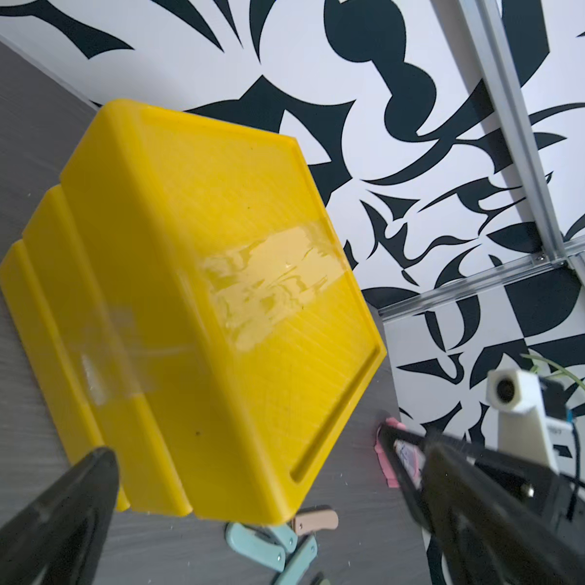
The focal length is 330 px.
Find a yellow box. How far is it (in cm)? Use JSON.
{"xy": [193, 320], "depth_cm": 14.8}
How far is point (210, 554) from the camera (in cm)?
34.4
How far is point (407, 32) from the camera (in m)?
0.400
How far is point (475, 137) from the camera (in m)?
0.517
